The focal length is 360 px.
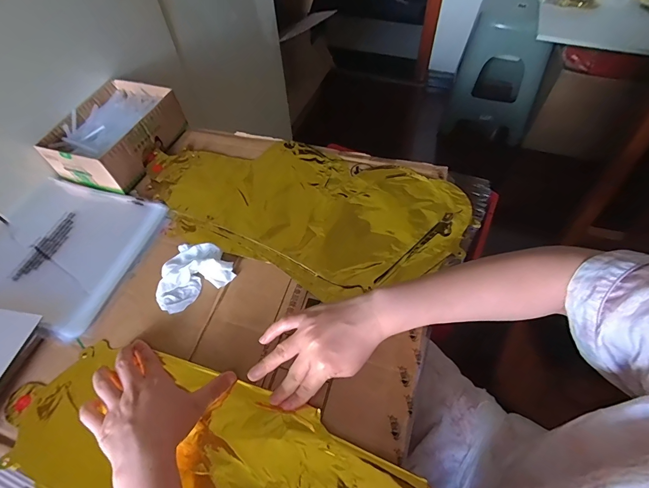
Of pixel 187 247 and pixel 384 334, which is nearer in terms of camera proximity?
pixel 384 334

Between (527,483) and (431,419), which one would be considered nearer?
(527,483)

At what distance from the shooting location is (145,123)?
0.553m

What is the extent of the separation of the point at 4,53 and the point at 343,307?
25.22 inches

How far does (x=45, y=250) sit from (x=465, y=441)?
63.3cm

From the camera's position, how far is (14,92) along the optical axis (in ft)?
1.841

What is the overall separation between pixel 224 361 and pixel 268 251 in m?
0.149

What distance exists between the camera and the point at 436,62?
2100mm

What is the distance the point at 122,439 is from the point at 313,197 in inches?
14.59

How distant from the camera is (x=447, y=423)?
1.628ft

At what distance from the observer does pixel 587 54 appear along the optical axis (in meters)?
1.485

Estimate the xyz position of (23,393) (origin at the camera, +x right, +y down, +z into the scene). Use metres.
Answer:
(-0.329, 0.163, 0.389)

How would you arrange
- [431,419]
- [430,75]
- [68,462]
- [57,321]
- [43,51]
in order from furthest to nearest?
[430,75] → [43,51] → [431,419] → [57,321] → [68,462]

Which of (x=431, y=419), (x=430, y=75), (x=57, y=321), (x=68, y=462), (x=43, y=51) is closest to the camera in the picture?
(x=68, y=462)

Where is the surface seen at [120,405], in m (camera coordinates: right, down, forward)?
(-0.197, 0.156, 0.345)

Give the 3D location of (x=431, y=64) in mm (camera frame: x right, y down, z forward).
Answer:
(641, -1074, 2134)

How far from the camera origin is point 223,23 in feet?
5.828

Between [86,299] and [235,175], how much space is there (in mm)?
270

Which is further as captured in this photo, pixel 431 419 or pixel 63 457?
pixel 431 419

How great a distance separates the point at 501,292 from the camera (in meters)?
0.351

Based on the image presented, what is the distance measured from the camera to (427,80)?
222.6 cm

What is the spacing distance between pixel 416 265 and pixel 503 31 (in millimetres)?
1743

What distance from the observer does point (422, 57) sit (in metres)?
2.128
